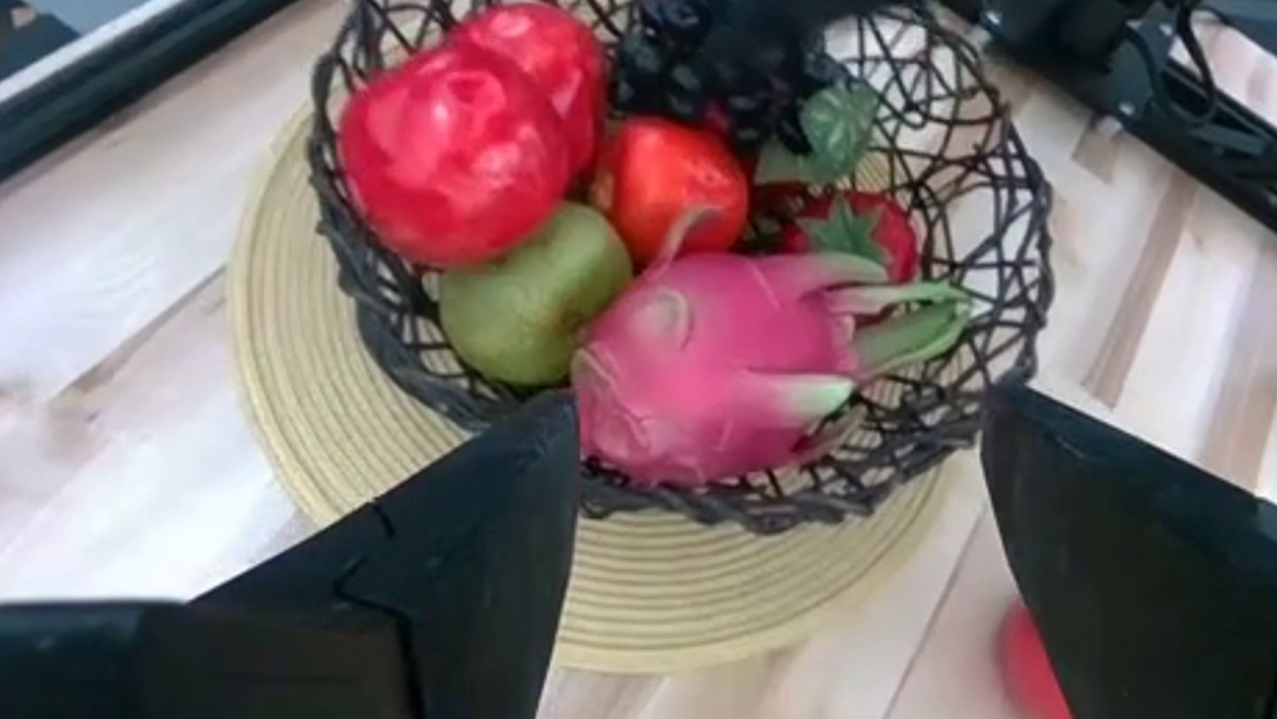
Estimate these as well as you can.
(1) Compared with the green pear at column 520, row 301, is the dragon fruit at column 725, row 356 further right or left in the photo?
Solution: Right.
(2) Considering only width, is the dragon fruit at column 725, row 356 too wide to pass between fingers opened to 20cm?
Solution: Nope.
